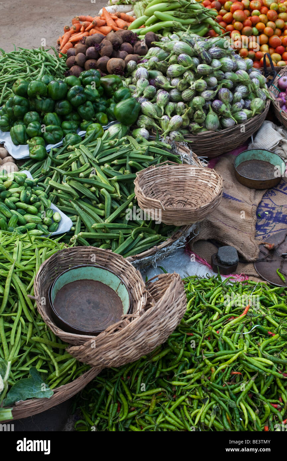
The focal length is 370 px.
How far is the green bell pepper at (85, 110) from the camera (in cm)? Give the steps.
Edge pixels: (81, 104), (91, 119)
Real size ≈ 20.0 cm
Apparent size = √((91 − 81)² + (119 − 104)²) = 18 px
Depth = focal length × real size / apparent size = 370 × 20.0 / 18 = 411.1 cm
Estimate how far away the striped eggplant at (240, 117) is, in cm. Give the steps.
Edge pixels: (235, 119), (246, 113)
Real size ≈ 14.2 cm
Apparent size = √((246 − 235)² + (119 − 113)²) = 13 px
Depth = focal length × real size / apparent size = 370 × 14.2 / 13 = 404.2 cm
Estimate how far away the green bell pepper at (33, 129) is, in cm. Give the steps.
Edge pixels: (33, 121), (33, 137)
Real size ≈ 16.4 cm
Apparent size = 137 − 121 = 16 px
Depth = focal length × real size / apparent size = 370 × 16.4 / 16 = 379.2 cm
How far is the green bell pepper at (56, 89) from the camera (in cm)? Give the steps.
Edge pixels: (47, 89), (68, 89)
Real size ≈ 22.4 cm
Apparent size = 68 − 47 = 21 px
Depth = focal length × real size / apparent size = 370 × 22.4 / 21 = 394.7 cm
